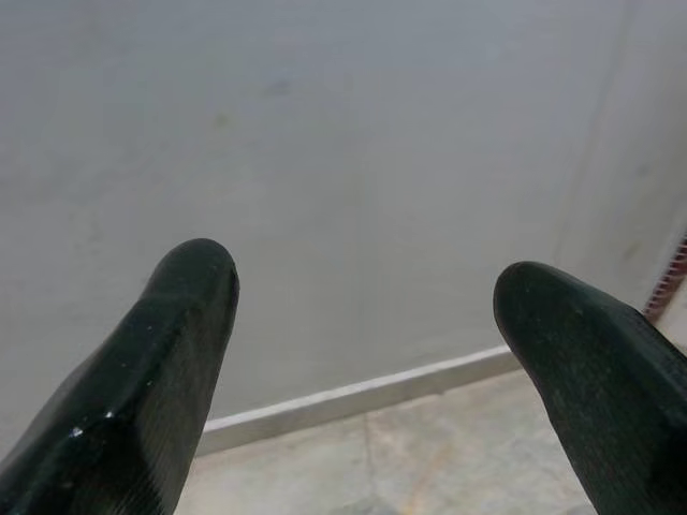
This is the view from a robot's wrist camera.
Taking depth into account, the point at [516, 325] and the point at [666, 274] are 1072 millimeters apart.
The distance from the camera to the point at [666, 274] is 944 millimeters.
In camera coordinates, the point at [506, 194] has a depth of 755 millimeters.
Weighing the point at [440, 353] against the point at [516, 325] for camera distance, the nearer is the point at [516, 325].
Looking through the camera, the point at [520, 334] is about 96 millimeters away.
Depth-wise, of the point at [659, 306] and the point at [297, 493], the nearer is the point at [297, 493].
